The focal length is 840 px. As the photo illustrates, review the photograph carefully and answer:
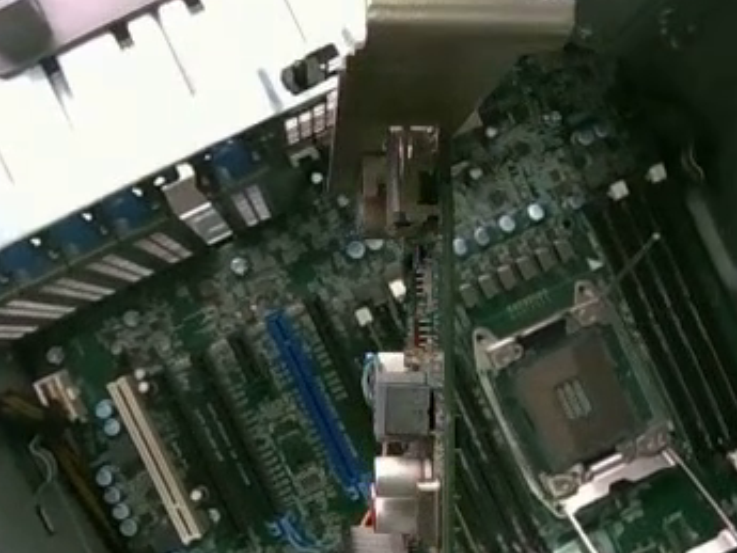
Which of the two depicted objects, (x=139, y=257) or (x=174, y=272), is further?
(x=174, y=272)

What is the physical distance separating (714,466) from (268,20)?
31.7cm

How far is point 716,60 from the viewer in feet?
1.154

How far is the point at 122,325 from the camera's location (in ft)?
1.333

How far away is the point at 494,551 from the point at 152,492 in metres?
0.171

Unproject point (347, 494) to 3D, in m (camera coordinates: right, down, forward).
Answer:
(-0.010, 0.106, 0.402)

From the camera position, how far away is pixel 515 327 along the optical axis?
416mm

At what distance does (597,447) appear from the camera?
0.411 meters

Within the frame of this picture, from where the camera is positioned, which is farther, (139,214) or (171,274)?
(171,274)

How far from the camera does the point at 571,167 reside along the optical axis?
425mm

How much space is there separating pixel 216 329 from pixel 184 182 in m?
0.119

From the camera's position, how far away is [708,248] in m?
0.425

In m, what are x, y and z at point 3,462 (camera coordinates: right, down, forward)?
(-0.149, 0.076, 0.332)

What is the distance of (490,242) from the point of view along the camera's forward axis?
416mm

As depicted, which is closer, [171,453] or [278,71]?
[278,71]

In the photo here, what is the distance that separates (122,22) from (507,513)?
0.315m

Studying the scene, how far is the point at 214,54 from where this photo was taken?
0.440 meters
